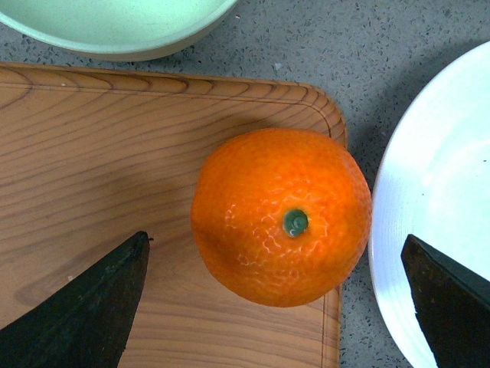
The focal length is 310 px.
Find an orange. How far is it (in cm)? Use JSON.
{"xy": [281, 208], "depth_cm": 10.1}
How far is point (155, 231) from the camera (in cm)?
16.3
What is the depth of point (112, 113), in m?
0.158
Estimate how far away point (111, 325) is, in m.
0.078
